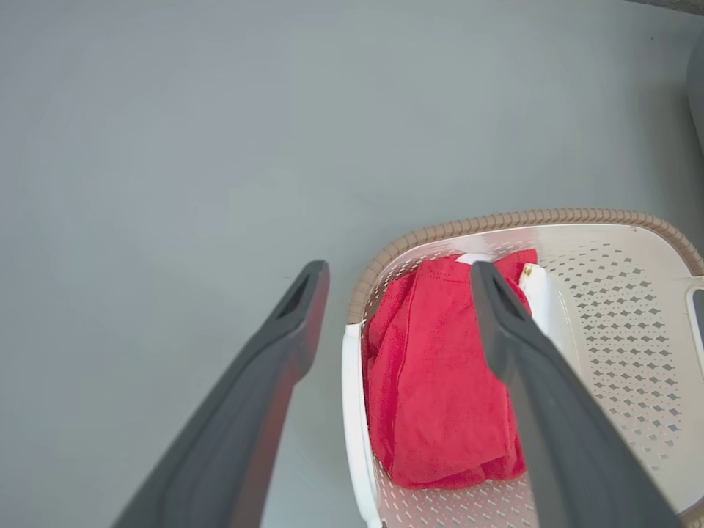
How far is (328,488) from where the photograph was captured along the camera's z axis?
319mm

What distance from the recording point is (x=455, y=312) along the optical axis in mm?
260

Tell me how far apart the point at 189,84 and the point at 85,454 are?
0.347 metres

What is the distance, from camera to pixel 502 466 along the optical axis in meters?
0.271

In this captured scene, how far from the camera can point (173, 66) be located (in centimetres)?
36.8

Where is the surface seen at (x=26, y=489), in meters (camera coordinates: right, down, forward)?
(-0.264, 0.183, 0.301)

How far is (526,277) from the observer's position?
0.871ft

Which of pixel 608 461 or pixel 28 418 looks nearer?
pixel 608 461

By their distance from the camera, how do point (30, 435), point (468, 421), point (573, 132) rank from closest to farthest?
point (468, 421) < point (30, 435) < point (573, 132)

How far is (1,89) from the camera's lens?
0.345 m

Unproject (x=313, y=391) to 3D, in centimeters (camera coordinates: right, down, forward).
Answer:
(-3.4, 11.4, 32.9)

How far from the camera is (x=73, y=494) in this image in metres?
0.303

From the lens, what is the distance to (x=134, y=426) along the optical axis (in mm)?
314

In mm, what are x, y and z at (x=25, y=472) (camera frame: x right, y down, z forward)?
(-266, 170, 303)

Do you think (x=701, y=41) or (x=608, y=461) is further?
(x=701, y=41)

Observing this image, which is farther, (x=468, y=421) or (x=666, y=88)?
(x=666, y=88)

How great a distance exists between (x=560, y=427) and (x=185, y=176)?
370mm

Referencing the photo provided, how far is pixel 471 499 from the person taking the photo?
0.272 metres

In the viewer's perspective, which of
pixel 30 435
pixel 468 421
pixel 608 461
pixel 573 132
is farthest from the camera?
pixel 573 132

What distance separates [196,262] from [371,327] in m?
0.182

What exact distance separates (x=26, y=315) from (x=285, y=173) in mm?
254

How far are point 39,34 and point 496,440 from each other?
0.551 meters

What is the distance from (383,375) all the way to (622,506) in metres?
0.215
